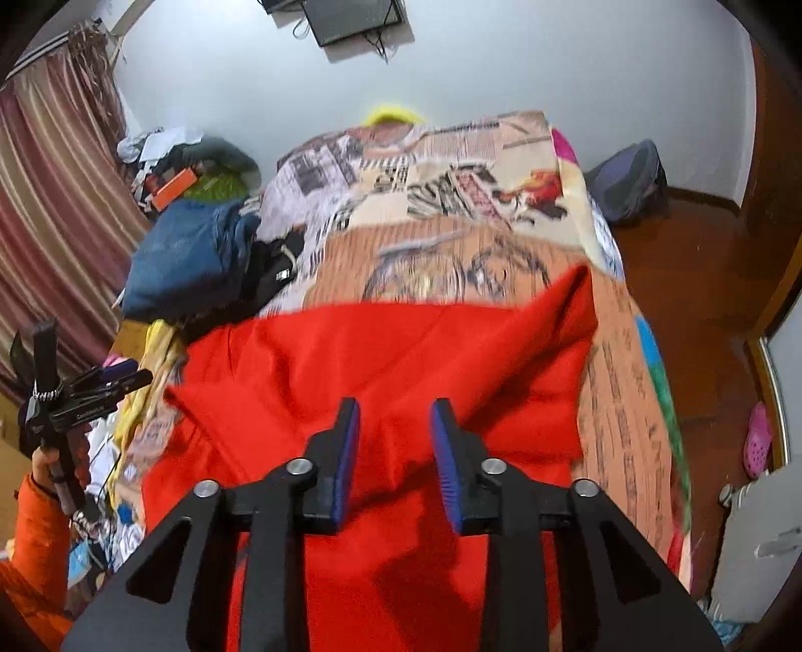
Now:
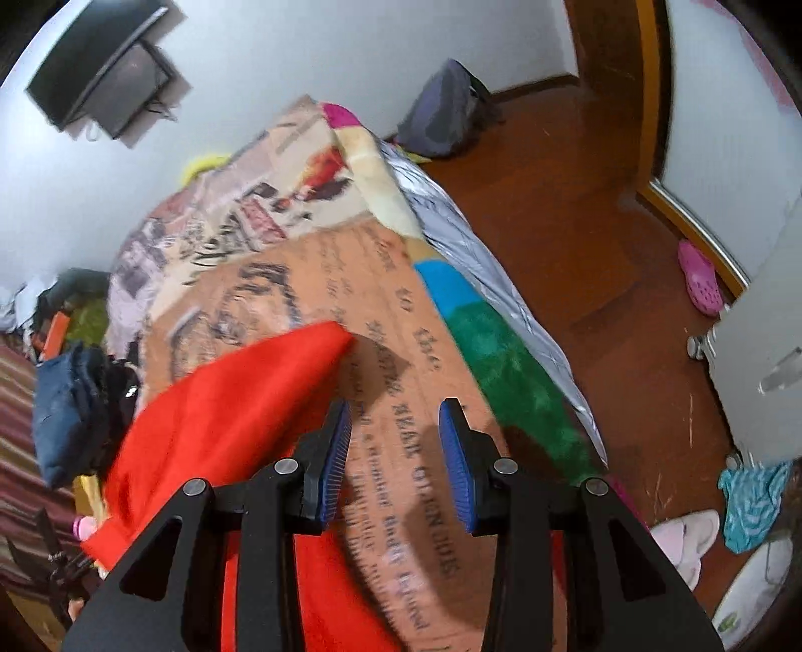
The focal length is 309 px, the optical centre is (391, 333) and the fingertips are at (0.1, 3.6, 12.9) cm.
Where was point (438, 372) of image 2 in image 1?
[645, 399]
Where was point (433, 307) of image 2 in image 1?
[643, 355]
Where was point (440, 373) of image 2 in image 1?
[646, 401]
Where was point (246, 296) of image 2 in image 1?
[512, 265]
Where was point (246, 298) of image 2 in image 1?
[512, 267]
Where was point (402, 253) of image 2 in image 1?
[627, 302]
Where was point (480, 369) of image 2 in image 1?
[665, 410]
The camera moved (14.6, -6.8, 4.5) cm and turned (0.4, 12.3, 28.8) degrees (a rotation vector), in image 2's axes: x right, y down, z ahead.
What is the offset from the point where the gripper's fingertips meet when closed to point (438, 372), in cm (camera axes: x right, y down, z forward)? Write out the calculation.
Same point in image 1: (645, 399)
Lens distortion: too large to triangulate
Depth ≈ 19.5 cm
Right of the camera = (x − centre x) × depth ÷ focal length = (438 − 391) × 19.5 ÷ 309 = 3.0 cm
Down from the camera = (y − centre y) × depth ÷ focal length = (372 − 333) × 19.5 ÷ 309 = 2.5 cm
Offset = (right, down, depth) − fingertips = (3.0, 2.5, 19.5) − (0.1, 3.6, 12.9) = (2.9, -1.1, 6.6) cm
Would the fingertips close on that exact spot? no
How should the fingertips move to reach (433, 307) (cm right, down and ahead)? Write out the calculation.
Same point in image 1: (643, 355)
Lens distortion: too large to triangulate
Depth ≈ 23.5 cm
Right of the camera = (x − centre x) × depth ÷ focal length = (433 − 391) × 23.5 ÷ 309 = 3.2 cm
Down from the camera = (y − centre y) × depth ÷ focal length = (307 − 333) × 23.5 ÷ 309 = -2.0 cm
Offset = (right, down, depth) − fingertips = (3.2, -2.0, 23.5) − (0.1, 3.6, 12.9) = (3.1, -5.6, 10.6) cm
Would the fingertips close on that exact spot? no
